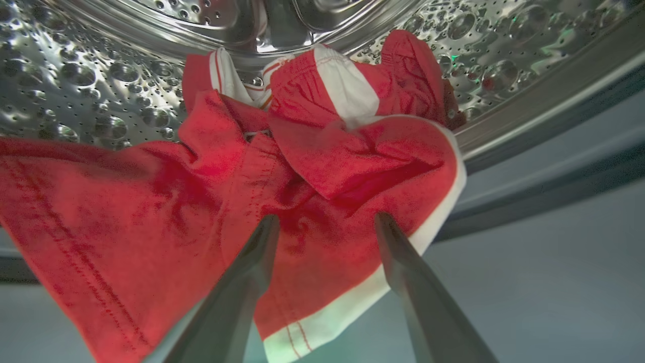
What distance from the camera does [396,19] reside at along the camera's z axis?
252mm

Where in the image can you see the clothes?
(323, 167)

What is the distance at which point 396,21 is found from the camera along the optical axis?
0.252m
